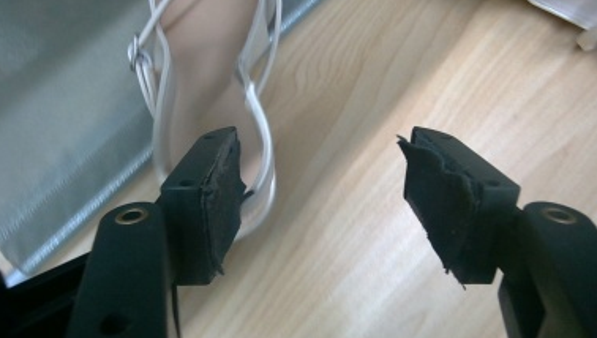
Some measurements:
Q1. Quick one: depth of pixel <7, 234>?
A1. 201 mm.

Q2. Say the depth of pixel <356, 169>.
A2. 216 mm.

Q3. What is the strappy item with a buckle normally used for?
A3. Wearing on the foot

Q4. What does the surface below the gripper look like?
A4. Light wood grain

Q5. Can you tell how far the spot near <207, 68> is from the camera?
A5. 221 mm.

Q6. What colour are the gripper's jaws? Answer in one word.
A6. Black

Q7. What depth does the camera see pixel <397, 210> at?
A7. 213 mm.

